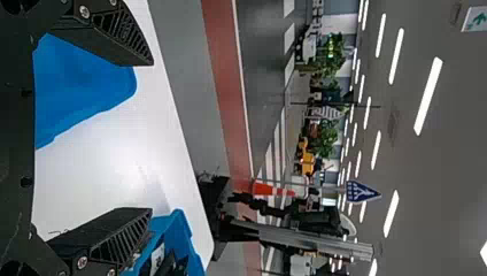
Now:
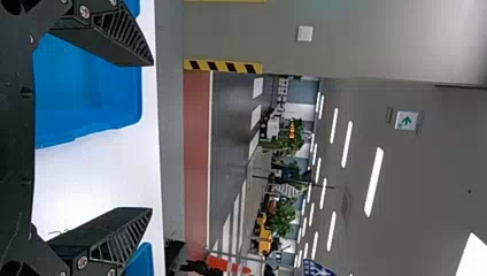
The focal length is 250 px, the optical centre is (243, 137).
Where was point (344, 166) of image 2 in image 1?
[391, 82]
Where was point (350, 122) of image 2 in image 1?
[401, 29]
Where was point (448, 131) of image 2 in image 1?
out of view
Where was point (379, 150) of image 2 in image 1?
[437, 60]
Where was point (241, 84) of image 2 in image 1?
[269, 1]
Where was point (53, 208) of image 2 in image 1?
[70, 199]
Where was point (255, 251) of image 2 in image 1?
[299, 173]
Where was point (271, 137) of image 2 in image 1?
[308, 59]
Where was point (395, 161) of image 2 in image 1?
[457, 72]
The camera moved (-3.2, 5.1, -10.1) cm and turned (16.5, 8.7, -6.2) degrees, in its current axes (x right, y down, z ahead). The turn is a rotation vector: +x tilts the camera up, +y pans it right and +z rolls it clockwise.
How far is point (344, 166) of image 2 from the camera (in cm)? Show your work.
Match in image 1: (391, 82)
Lens distortion: small
Without the rotation = (391, 82) rotated by (-16.5, -8.7, 6.2) degrees = (343, 169)
Shift in y = 169 - 166 = 3 px, too small to triangulate
Depth by eye ~ 677.5 cm
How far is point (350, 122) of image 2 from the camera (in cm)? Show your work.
Match in image 1: (401, 29)
Lens distortion: small
Without the rotation = (401, 29) rotated by (-16.5, -8.7, 6.2) degrees = (350, 125)
Shift in y = 125 - 122 = 3 px, too small to triangulate
Depth by eye ~ 659.7 cm
